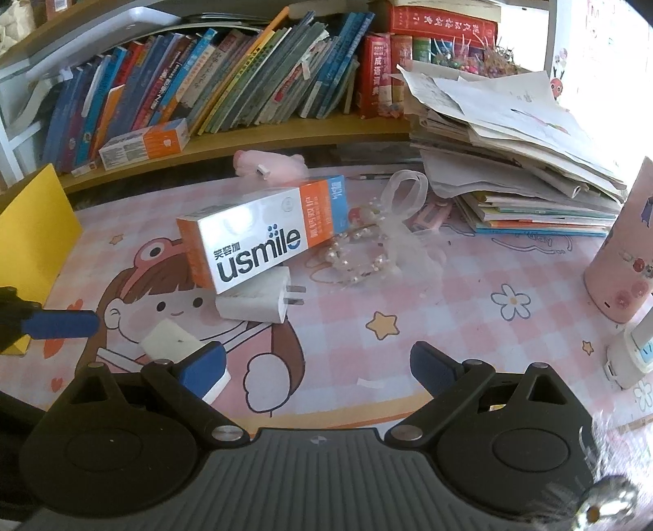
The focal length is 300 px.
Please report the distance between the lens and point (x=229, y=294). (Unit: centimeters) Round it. It's 22 centimeters away.
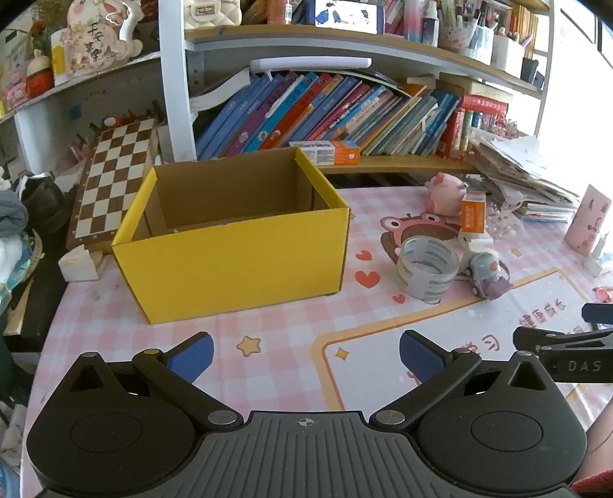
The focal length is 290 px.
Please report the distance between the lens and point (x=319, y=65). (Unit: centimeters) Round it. It's 40 centimeters away.
